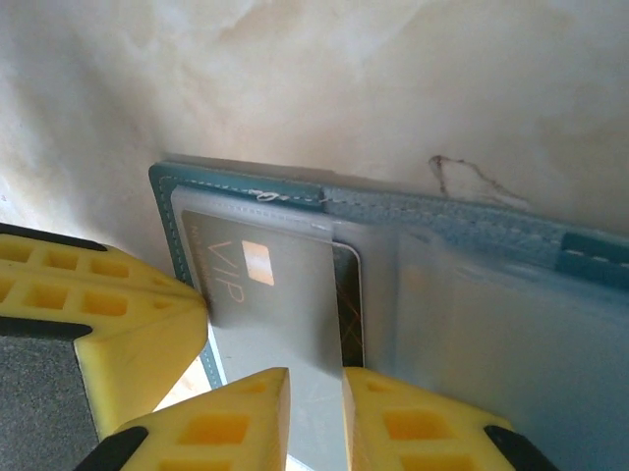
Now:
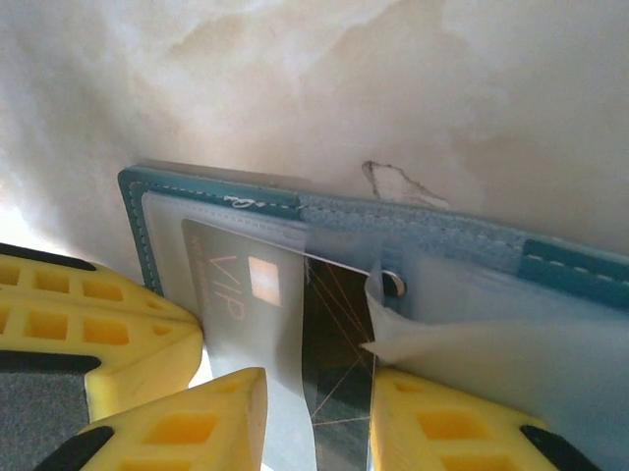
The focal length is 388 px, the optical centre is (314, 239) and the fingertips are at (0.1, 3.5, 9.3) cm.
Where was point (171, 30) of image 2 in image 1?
[222, 14]
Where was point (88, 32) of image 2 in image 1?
[137, 18]
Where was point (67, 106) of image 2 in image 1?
[113, 95]
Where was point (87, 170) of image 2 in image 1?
[133, 161]
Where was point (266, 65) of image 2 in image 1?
[326, 49]
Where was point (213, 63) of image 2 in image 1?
[267, 48]
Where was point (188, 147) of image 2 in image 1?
[236, 139]
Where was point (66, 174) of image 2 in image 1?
[113, 165]
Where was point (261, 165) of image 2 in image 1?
[314, 159]
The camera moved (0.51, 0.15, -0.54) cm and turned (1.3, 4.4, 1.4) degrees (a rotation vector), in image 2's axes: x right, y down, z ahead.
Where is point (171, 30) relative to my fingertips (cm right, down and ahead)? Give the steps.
In image 1: (222, 14)
Lens distortion: small
Corrected for the turn = (222, 14) rotated by (-1.3, -4.4, -1.4) degrees = (186, 24)
Parallax in x = 186 - 171 = 15 px
Pixels from centre = 186 - 314 = -128 px
Depth = (focal length * move right - pixels from centre * move ahead) / parallax = (388 * 0.51 - (-128) * (-0.54)) / 15 = (197.88 - 69.12) / 15 = 128.76 / 15 = 8.6 cm
Right of the camera = (x - centre x) * depth / focal length = (171 - 314) * 8.6 / 388 = -3.2 cm
Down from the camera = (y - centre y) * depth / focal length = (30 - 239) * 8.6 / 388 = -4.6 cm
From the fingertips = (right, down, depth) - fingertips = (-3.2, -4.6, 8.6) - (0.1, 3.5, 9.3) = (-3.3, -8.1, -0.7) cm
Would closing now pinch that exact spot? no
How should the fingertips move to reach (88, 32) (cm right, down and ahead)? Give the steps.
In image 1: (137, 18)
Lens distortion: small
Corrected for the turn = (137, 18) rotated by (-1.3, -4.4, -1.4) degrees = (97, 26)
Parallax in x = 97 - 88 = 9 px, too small to triangulate
Depth by eye: about 9.3 cm
Right of the camera = (x - centre x) * depth / focal length = (88 - 314) * 9.3 / 388 = -5.4 cm
Down from the camera = (y - centre y) * depth / focal length = (32 - 239) * 9.3 / 388 = -5.0 cm
From the fingertips = (right, down, depth) - fingertips = (-5.4, -5.0, 9.3) - (0.1, 3.5, 9.3) = (-5.5, -8.5, 0.0) cm
Would closing now pinch that exact spot? no
